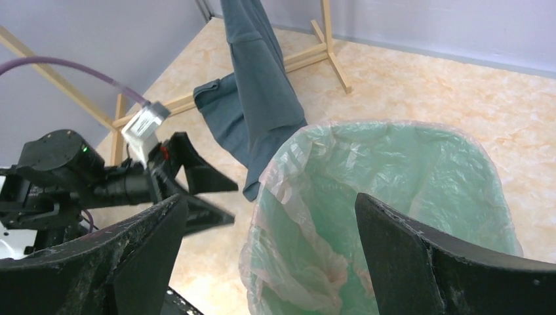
Operator: How long would a straight line from point x=206, y=217 to point x=318, y=192 be (inches)? Just the number.
Robot: 5.6
Operator: I'd like the distance from the camera to point x=376, y=95. (in inches) Just the number.
Robot: 24.9
Operator: What's the as-the-crow-flies distance from point x=141, y=64 to point x=376, y=95 (inches)? Just the number.
Robot: 26.7
Operator: between point x=79, y=79 and point x=245, y=167 which is further from camera
Robot: point x=79, y=79
Operator: What is the true 3D distance from point x=177, y=41 to point x=245, y=167 (inches)? Just the number.
Robot: 22.3
